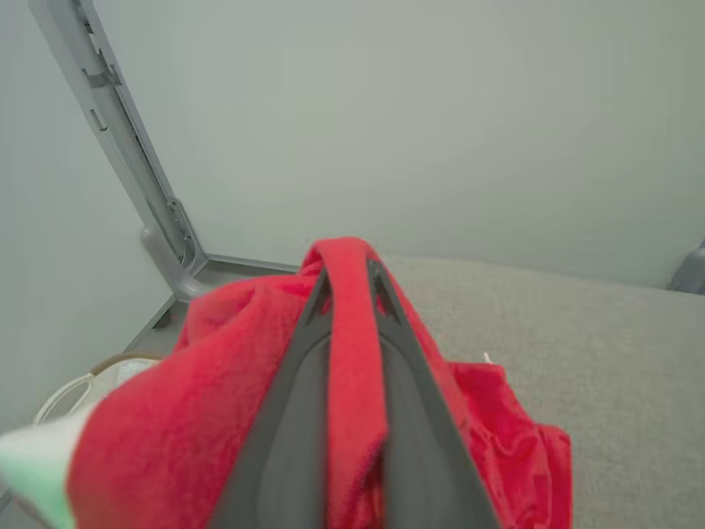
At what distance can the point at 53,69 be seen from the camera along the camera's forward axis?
0.47 metres

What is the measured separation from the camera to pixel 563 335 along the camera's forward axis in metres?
0.31

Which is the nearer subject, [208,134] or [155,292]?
[208,134]

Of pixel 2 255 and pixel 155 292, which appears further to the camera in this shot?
pixel 155 292

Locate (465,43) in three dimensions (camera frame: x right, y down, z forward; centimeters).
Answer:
(14.1, -27.6, 43.8)

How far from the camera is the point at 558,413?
0.815 ft

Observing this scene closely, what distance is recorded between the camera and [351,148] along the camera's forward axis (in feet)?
1.87

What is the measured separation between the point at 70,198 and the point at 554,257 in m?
0.76

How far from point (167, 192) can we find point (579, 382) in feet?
2.51

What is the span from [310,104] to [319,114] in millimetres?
19

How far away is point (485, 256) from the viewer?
24.40 inches

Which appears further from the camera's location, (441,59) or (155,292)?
(155,292)

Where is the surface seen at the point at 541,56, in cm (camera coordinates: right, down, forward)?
(22.8, -25.1, 42.2)

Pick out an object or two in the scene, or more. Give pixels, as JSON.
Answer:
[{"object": "red garment", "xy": [349, 353]}]

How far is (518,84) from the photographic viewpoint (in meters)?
0.45

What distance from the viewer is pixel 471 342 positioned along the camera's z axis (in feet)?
1.01

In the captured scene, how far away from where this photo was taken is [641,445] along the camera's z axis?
219 millimetres

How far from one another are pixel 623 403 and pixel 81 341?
702mm
